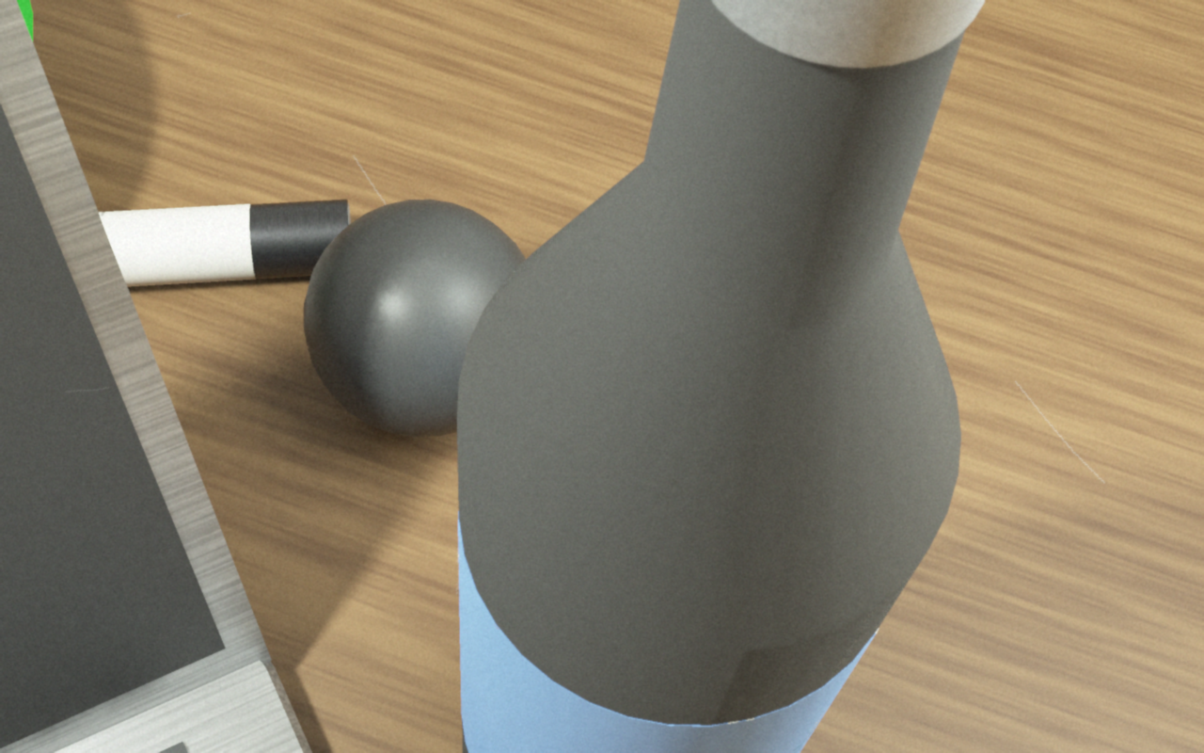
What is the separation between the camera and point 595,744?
277mm

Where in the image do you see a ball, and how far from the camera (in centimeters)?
(403, 311), 39.7 centimeters

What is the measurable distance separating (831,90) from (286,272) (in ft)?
1.048

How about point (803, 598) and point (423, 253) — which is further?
point (423, 253)

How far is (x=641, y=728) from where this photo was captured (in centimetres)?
26.3

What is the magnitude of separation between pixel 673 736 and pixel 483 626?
3.7 centimetres

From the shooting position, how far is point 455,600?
0.425 metres

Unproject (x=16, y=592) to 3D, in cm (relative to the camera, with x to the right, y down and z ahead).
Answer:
(-12.7, 4.7, 35.5)

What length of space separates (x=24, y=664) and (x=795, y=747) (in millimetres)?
177

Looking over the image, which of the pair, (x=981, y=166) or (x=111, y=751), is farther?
(x=981, y=166)

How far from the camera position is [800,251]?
180mm

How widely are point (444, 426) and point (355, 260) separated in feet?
0.157

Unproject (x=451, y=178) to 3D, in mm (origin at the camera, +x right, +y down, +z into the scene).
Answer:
(-45, -59, 488)

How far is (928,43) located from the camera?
0.153 metres

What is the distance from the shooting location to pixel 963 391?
465 mm

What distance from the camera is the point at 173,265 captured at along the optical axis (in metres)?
0.449

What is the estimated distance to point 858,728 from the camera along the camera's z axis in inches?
16.38

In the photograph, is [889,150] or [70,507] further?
[70,507]
